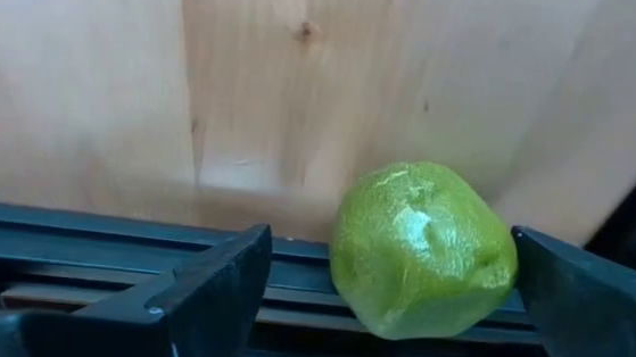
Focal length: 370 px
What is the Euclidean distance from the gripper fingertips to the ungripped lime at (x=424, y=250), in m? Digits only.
0.023

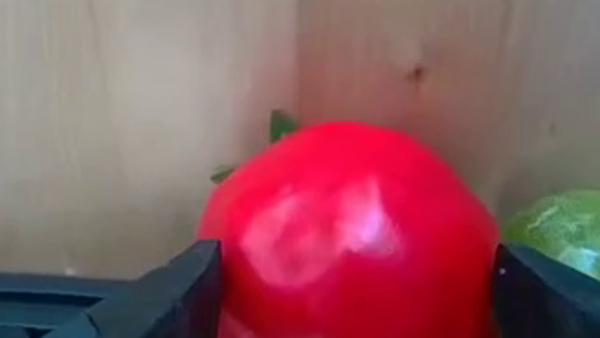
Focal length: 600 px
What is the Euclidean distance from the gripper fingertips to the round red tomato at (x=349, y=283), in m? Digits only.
0.008

